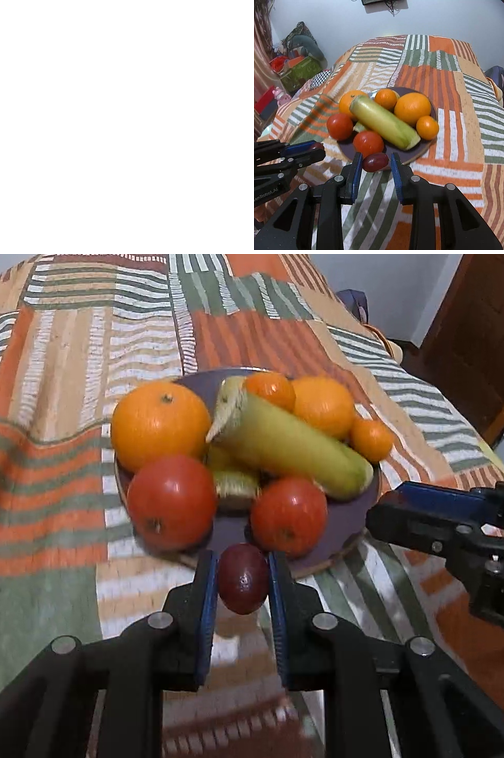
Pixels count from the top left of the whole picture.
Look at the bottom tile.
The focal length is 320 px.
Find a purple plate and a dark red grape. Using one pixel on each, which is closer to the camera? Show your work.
Purple plate: at (343, 529), depth ≈ 19.9 cm
Dark red grape: at (243, 578), depth ≈ 11.0 cm
Compare the depths: 11.0 < 19.9
Closer to the camera: dark red grape
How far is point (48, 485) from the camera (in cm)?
19.6
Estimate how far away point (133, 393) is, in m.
0.19
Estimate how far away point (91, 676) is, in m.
0.06
